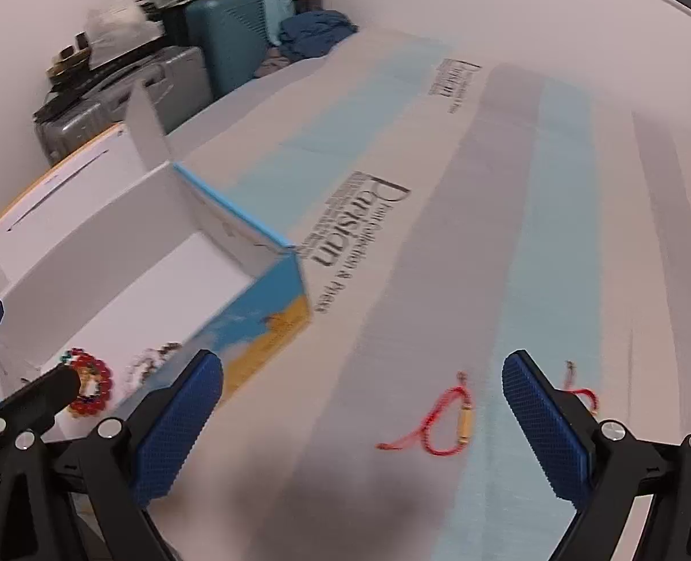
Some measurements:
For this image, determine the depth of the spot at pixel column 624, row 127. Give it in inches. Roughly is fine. 26 inches or so.
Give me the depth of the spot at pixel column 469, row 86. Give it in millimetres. It's 746 millimetres away.
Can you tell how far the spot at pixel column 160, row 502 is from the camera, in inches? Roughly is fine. Approximately 10 inches.
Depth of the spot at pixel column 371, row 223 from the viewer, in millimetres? It's about 489 millimetres away.
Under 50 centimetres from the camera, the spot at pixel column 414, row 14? no
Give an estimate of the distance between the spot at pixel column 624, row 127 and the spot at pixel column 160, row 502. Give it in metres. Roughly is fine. About 1.18 metres apart.
